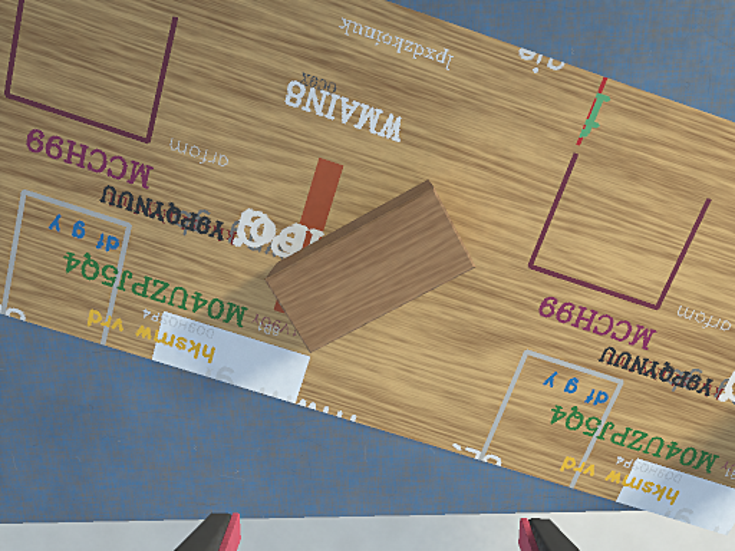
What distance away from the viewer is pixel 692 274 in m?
0.361

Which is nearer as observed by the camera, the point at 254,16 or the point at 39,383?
the point at 254,16

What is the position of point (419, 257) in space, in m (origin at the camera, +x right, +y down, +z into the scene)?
(0.028, -0.010, 0.318)

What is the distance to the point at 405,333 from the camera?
37.6 centimetres

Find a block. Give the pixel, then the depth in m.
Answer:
(369, 267), 0.320 m

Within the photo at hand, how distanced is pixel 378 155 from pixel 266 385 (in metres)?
0.166

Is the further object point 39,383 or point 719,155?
point 39,383

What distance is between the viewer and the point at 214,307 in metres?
0.374

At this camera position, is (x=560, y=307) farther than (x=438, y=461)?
No

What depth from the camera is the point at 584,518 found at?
1.198m

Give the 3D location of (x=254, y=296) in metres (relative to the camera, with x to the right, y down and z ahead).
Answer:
(-0.071, 0.013, 0.372)

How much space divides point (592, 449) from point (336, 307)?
206 millimetres

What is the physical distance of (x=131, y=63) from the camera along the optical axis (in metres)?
0.338

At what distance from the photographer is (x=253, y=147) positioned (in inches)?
13.70

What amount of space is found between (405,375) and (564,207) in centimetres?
14.5

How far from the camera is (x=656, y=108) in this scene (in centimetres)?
33.7

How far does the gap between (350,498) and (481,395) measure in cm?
11.8

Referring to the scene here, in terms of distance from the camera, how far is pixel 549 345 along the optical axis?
375mm
